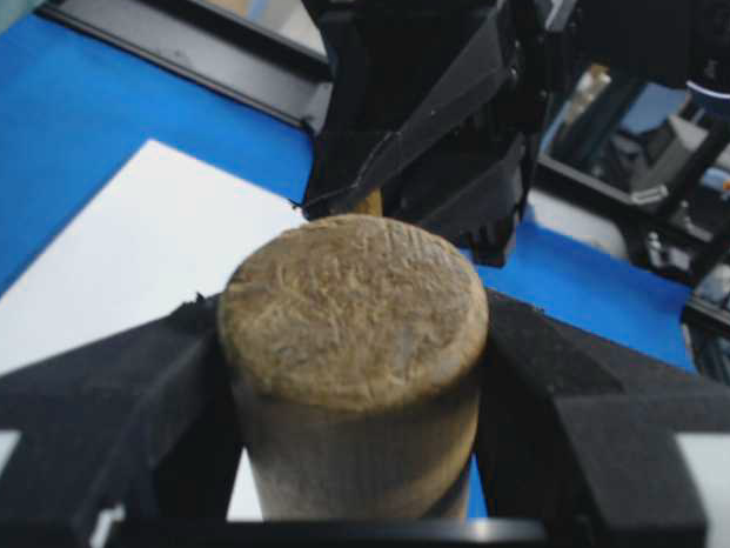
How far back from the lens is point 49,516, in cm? 7.3 centimeters
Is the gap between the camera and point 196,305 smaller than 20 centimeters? yes
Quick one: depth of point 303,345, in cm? 11.2 centimeters
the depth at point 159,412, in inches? 3.8 inches
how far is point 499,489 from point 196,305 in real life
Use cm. 6.3 centimeters
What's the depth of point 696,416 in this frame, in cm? 8.7 centimeters
